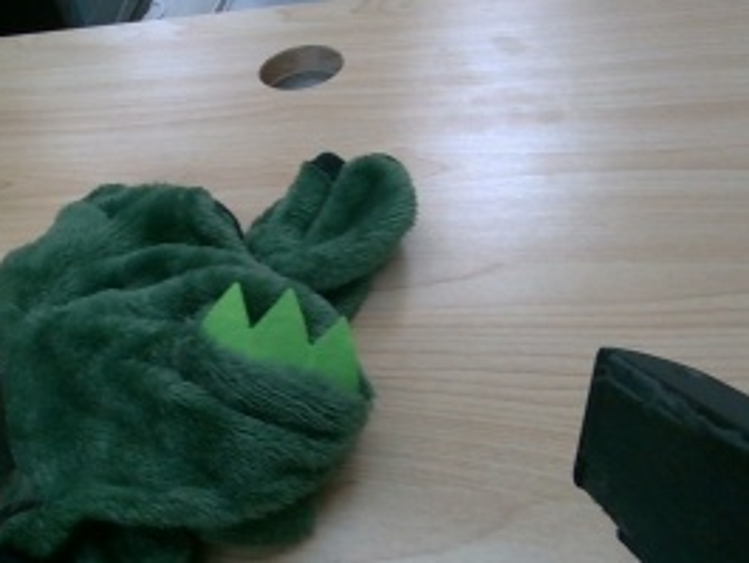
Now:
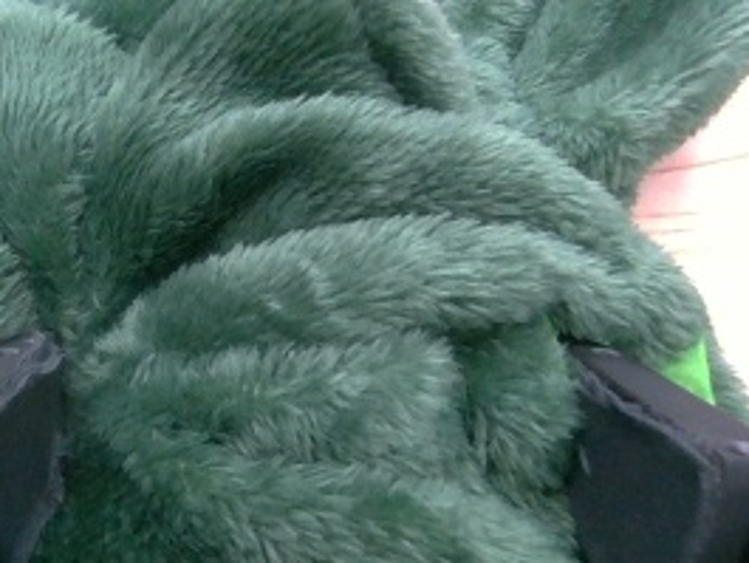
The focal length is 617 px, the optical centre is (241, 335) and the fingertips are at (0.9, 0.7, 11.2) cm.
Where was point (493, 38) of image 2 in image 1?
[293, 225]
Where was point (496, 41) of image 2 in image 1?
[294, 227]
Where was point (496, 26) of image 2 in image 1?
[296, 220]
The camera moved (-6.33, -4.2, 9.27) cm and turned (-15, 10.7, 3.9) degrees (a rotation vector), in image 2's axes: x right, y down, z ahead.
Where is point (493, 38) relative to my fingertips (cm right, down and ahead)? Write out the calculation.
Same point in image 1: (293, 225)
Lens distortion: small
Corrected for the turn = (293, 225) rotated by (15, -10.7, -3.9) degrees = (162, 45)
Disparity in x = 162 − 493 = -331 px
Pixels from centre = 162 − 241 = -79 px
Depth = (focal length × move right − pixels from centre × move ahead) ÷ disparity = (617 × (-6.33) − (-79) × 9.27) ÷ (-331) = (-3905.61 − (-732.33)) ÷ (-331) = -3173.28 ÷ (-331) = 9.6 cm
Right of the camera = (x − centre x) × depth ÷ focal length = (493 − 241) × 9.6 ÷ 617 = 3.9 cm
Down from the camera = (y − centre y) × depth ÷ focal length = (38 − 335) × 9.6 ÷ 617 = -4.6 cm
Offset = (right, down, depth) − fingertips = (3.9, -4.6, 9.6) − (0.9, 0.7, 11.2) = (3.0, -5.3, -1.6) cm
Between the fingers? no
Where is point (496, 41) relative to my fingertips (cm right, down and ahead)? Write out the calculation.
Same point in image 1: (294, 227)
Lens distortion: small
Corrected for the turn = (294, 227) rotated by (15, -10.7, -3.9) degrees = (163, 48)
Disparity in x = 163 − 496 = -333 px
Pixels from centre = 163 − 241 = -78 px
Depth = (focal length × move right − pixels from centre × move ahead) ÷ disparity = (617 × (-6.33) − (-78) × 9.27) ÷ (-333) = (-3905.61 − (-723.06)) ÷ (-333) = -3182.55 ÷ (-333) = 9.6 cm
Right of the camera = (x − centre x) × depth ÷ focal length = (496 − 241) × 9.6 ÷ 617 = 4.0 cm
Down from the camera = (y − centre y) × depth ÷ focal length = (41 − 335) × 9.6 ÷ 617 = -4.6 cm
Offset = (right, down, depth) − fingertips = (4.0, -4.6, 9.6) − (0.9, 0.7, 11.2) = (3.1, -5.3, -1.6) cm
Between the fingers? no
